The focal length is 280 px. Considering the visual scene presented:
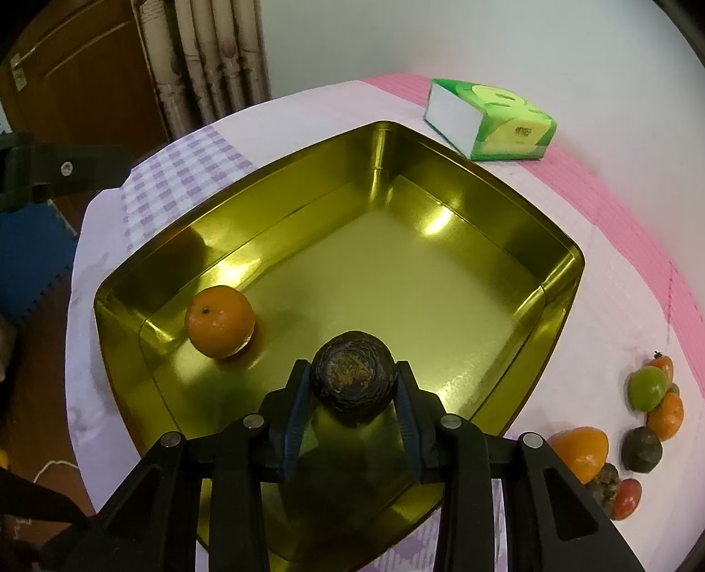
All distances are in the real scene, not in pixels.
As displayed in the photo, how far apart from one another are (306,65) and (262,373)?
858mm

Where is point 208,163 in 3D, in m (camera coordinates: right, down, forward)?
(-0.145, -0.125, 0.238)

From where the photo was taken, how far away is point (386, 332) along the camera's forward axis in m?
0.150

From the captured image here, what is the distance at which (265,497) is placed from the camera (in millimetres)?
102

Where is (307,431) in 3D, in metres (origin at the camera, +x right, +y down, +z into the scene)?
(-0.022, 0.070, 0.122)

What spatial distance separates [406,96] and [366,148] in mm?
241

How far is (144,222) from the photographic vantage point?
0.644 feet

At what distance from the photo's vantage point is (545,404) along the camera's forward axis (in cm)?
12.7

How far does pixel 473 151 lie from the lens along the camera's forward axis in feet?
0.781

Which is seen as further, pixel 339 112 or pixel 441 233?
pixel 339 112

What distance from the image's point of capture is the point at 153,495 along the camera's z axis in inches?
1.68

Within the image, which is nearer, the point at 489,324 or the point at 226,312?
the point at 226,312

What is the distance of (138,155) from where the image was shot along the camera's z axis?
0.799 metres

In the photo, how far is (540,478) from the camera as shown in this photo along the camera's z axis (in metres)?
0.047

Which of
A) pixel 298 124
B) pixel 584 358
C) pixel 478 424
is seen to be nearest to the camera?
pixel 478 424

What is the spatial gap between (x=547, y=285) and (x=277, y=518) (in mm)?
214

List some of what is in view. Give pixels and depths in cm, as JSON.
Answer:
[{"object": "dark wrinkled fruit", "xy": [354, 381], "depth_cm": 10.3}, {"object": "gold tin", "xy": [564, 278], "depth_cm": 14.2}, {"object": "orange", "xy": [220, 322], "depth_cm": 12.1}]

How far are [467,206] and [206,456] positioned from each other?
205 millimetres
